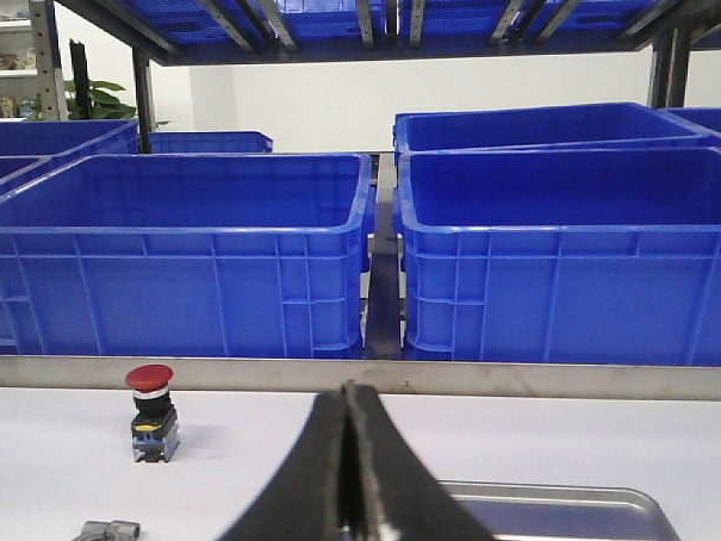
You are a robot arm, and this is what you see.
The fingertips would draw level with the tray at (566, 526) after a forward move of 22.5 cm.
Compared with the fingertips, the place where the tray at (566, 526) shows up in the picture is lower.
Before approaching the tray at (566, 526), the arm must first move 15.5 cm to the right and 23.7 cm down.
